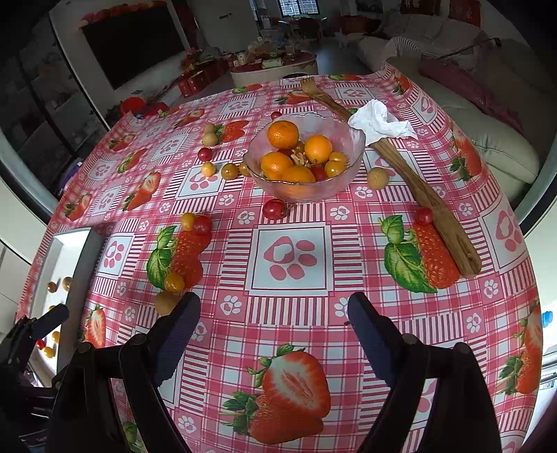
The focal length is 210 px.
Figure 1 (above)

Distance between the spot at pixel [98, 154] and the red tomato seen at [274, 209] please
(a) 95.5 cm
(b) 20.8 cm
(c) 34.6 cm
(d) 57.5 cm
d

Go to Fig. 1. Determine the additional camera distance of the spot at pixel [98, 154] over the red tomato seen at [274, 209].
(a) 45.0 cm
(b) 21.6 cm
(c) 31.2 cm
b

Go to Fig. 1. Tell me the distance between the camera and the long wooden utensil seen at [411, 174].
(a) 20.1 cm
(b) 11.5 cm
a

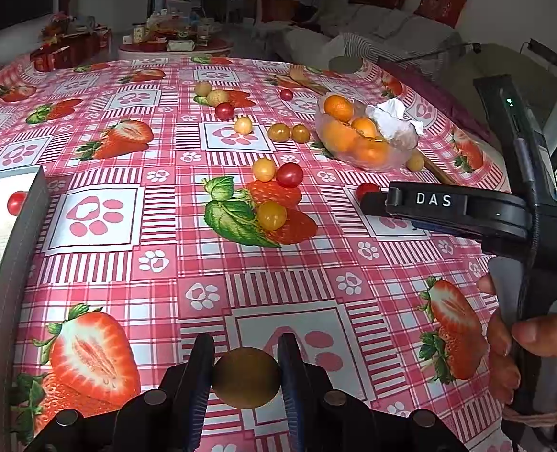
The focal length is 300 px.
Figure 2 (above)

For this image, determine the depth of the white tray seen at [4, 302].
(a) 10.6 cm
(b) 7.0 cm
a

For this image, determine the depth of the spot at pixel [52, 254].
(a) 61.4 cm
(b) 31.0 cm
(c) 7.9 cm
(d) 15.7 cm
d

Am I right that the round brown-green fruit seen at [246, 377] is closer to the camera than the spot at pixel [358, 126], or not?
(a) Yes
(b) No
a

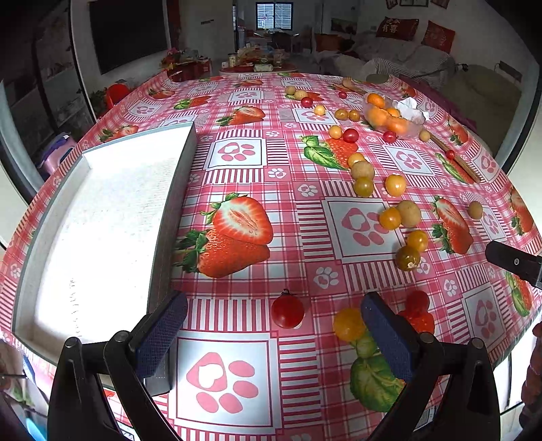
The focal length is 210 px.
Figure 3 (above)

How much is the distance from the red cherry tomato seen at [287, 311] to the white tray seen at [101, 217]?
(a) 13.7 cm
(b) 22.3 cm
b

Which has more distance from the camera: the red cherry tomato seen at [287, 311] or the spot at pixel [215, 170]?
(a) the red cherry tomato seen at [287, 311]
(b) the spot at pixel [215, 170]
b

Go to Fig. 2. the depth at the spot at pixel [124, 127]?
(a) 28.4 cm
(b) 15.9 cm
a

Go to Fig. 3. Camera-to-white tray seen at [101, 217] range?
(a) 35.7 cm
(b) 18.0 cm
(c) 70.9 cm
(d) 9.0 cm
b

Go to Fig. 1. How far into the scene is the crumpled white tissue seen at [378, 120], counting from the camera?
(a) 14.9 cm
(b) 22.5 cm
b

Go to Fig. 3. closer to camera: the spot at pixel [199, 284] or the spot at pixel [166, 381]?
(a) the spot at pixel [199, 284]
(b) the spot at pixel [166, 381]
b

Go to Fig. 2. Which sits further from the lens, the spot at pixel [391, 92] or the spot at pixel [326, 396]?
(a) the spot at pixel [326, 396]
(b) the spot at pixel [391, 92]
b

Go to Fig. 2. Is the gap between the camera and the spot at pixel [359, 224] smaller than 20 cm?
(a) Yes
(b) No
b

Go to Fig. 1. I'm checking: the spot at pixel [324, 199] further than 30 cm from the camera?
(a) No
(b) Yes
a

